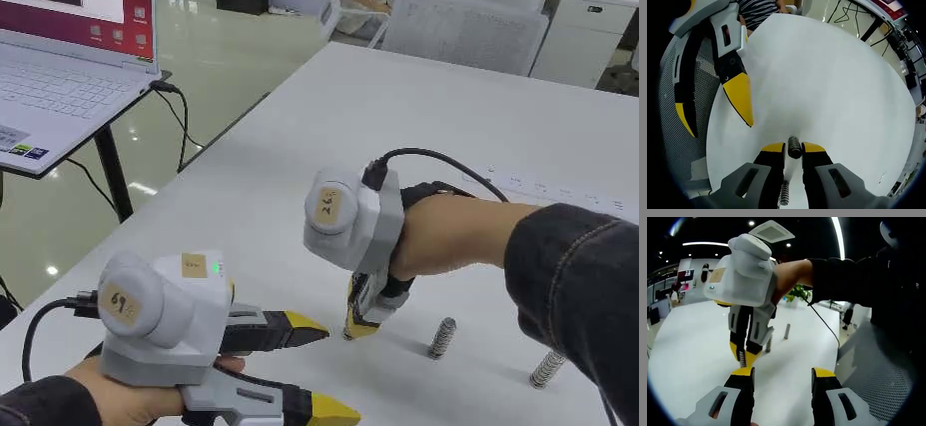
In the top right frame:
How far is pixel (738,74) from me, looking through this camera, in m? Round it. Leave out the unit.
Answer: 0.06
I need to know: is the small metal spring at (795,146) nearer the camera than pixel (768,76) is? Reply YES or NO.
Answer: YES.
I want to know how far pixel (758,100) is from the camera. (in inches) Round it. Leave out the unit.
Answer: 6
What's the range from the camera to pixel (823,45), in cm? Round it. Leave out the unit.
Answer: 18
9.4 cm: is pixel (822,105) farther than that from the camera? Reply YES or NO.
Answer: YES.
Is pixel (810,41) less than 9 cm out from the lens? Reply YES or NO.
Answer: NO.
